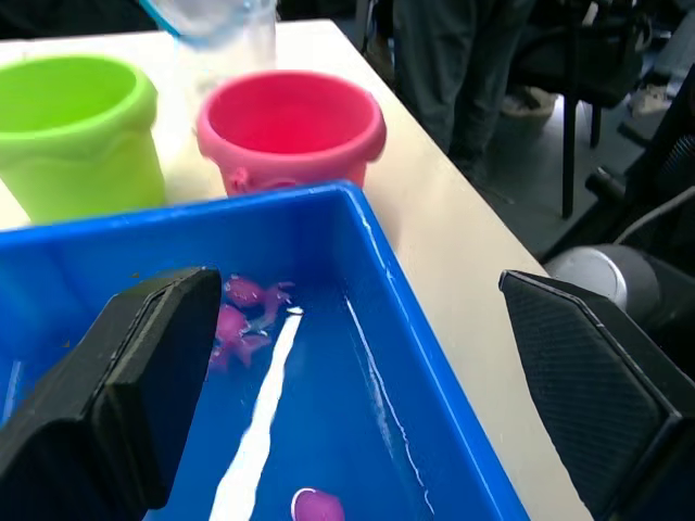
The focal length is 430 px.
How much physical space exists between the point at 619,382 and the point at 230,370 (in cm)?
17.6

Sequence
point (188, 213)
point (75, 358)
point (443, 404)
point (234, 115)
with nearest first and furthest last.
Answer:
point (75, 358) → point (443, 404) → point (188, 213) → point (234, 115)

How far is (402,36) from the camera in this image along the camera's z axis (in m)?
0.944

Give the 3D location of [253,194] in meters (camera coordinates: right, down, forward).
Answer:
(-0.045, -0.033, 0.206)

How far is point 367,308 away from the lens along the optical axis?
8.02 inches

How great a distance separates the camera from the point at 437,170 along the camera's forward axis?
36.3 centimetres

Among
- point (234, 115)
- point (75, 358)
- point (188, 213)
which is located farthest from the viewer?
point (234, 115)

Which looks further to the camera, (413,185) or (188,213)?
(413,185)

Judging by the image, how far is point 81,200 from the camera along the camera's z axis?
25.0 centimetres

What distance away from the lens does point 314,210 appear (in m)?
0.213

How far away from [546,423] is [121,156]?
256 millimetres

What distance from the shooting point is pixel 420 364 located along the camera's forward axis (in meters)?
0.151

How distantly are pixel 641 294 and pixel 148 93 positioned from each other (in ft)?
1.242

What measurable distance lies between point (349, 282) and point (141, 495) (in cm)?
16.9

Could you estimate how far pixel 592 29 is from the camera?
0.993 meters

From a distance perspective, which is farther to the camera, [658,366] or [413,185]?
[413,185]

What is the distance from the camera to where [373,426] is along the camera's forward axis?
7.43 inches

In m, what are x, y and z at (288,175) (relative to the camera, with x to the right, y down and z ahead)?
(-0.031, -0.046, 0.222)

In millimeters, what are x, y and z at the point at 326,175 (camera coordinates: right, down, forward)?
(-11, -47, 227)

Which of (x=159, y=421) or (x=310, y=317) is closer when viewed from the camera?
(x=159, y=421)

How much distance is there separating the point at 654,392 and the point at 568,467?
0.023m

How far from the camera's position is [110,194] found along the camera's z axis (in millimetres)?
256

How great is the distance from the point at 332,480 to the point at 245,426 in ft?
0.147
